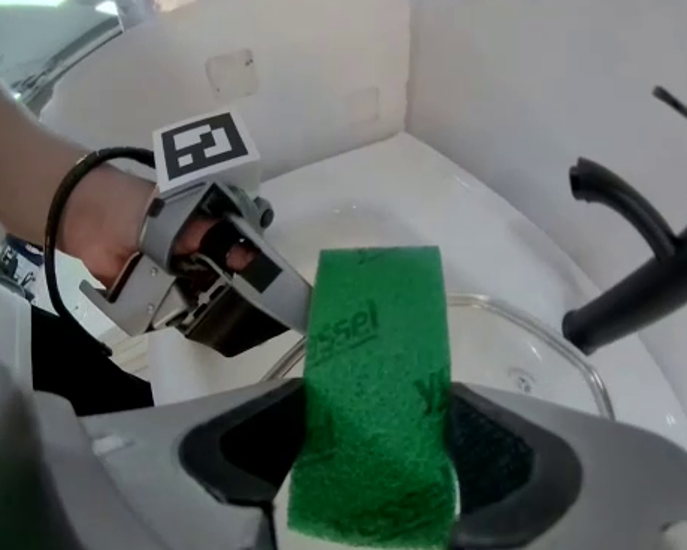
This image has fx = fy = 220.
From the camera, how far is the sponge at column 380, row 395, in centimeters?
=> 8.7 cm.
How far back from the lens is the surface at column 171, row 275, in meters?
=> 0.121 m.
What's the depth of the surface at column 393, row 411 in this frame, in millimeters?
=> 83 mm.
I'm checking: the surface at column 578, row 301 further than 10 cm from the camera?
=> Yes.
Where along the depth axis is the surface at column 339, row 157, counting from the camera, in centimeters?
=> 30.4 cm.
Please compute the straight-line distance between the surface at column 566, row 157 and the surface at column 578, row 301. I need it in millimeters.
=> 147 mm.
